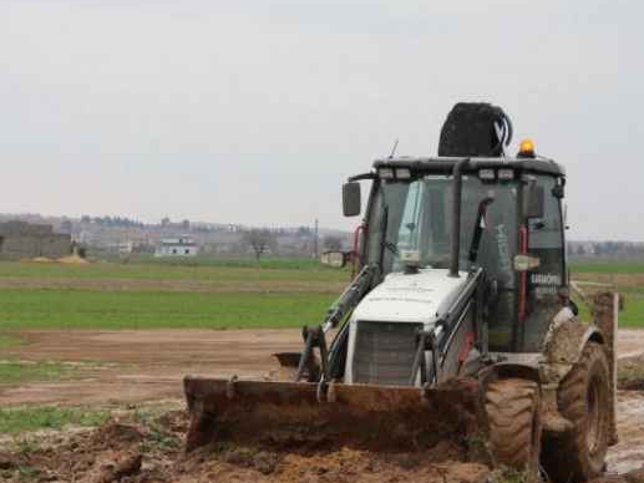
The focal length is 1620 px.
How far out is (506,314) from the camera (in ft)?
54.5

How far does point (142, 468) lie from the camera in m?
16.6

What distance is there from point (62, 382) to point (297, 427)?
15206 millimetres

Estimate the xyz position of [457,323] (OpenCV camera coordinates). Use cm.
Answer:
(131, 79, 1570)

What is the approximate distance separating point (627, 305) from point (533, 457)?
58.2m

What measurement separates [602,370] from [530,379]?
226 cm

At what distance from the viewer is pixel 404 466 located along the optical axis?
1435 centimetres

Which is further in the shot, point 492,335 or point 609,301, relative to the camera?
point 609,301

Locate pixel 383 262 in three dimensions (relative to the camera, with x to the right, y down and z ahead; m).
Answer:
(0.63, 0.22, 16.87)

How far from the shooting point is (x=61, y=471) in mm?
17078

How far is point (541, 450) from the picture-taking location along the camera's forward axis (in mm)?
16383

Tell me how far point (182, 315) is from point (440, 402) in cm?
4234

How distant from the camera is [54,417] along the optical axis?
22.9m

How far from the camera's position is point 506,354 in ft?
54.4

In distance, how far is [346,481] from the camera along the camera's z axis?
14304mm

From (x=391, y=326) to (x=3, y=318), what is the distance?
125ft

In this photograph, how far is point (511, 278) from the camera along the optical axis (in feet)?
54.4

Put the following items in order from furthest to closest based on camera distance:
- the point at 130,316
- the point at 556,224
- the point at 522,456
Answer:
the point at 130,316 → the point at 556,224 → the point at 522,456

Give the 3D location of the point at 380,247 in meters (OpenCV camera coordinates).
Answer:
(0.61, 0.06, 16.86)

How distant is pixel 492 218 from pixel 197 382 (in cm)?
353

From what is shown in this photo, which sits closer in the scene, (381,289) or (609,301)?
(381,289)

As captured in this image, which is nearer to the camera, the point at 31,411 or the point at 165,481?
the point at 165,481

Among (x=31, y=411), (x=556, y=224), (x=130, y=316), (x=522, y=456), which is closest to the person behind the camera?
(x=522, y=456)
